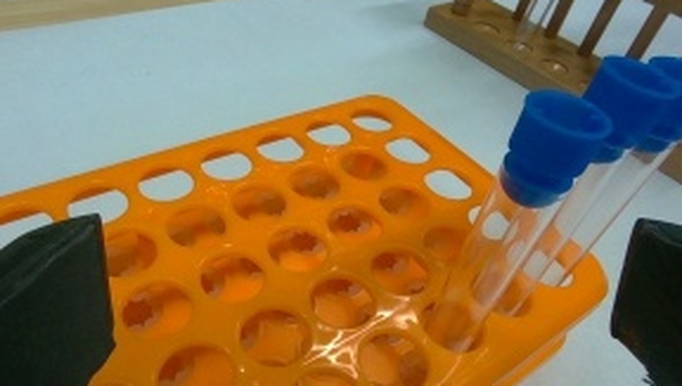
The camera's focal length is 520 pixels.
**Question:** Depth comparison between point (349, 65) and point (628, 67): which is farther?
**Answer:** point (349, 65)

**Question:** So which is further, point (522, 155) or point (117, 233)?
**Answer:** point (117, 233)

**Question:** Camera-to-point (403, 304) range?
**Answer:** 0.15 m

